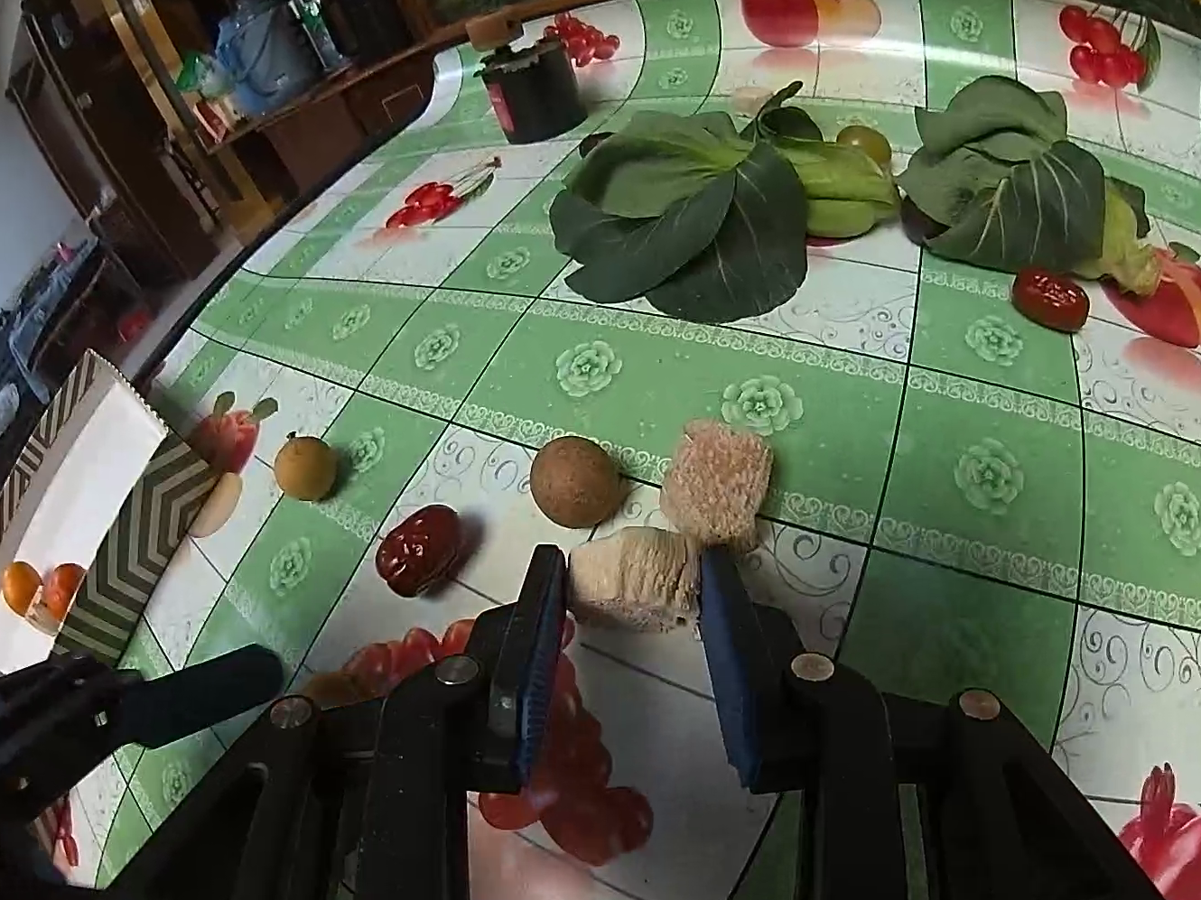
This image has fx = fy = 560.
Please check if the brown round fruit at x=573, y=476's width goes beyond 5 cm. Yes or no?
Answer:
no
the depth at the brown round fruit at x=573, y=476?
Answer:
About 13.5 cm from the camera.
